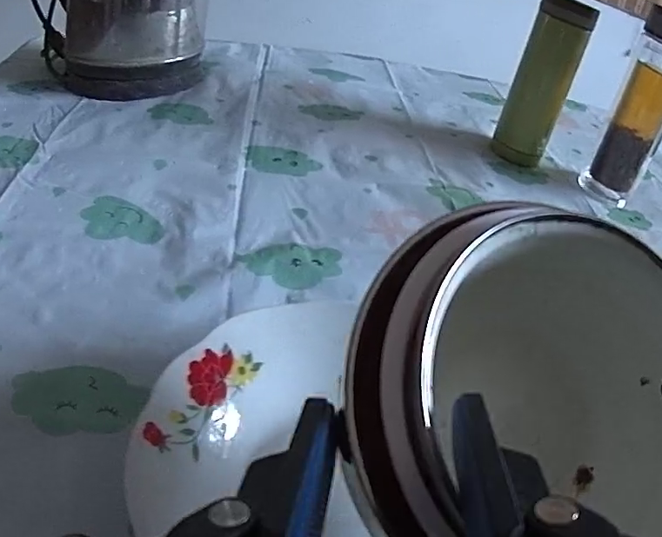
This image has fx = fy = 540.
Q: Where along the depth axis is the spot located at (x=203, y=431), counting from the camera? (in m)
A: 0.200
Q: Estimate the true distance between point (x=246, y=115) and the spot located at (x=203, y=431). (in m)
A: 0.364
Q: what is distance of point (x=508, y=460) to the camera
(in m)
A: 0.092
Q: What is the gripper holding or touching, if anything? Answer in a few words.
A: The rim of a round, dark-edged metal dish
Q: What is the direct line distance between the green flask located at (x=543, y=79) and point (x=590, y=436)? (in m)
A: 0.423
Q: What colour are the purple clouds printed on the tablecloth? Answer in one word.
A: Green
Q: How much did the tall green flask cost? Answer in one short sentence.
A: The photo can't show what the flask cost.
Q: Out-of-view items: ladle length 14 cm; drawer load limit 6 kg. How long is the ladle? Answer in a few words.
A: 14 cm
